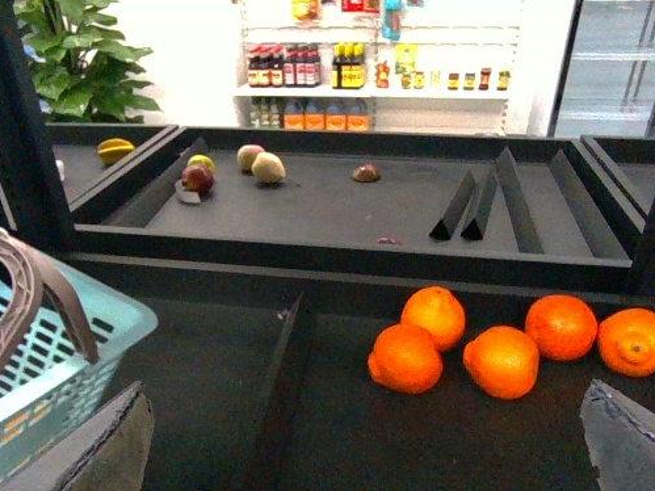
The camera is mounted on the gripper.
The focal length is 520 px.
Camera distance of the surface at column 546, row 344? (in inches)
Estimated at 28.2 in.
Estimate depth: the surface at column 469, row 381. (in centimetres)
It's about 71.2 cm away.
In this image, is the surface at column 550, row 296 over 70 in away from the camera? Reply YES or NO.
NO
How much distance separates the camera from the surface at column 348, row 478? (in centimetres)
58.4 cm, roughly.
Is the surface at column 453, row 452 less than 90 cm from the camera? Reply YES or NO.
YES
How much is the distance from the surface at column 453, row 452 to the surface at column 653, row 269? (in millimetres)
Around 436 mm, point to point.
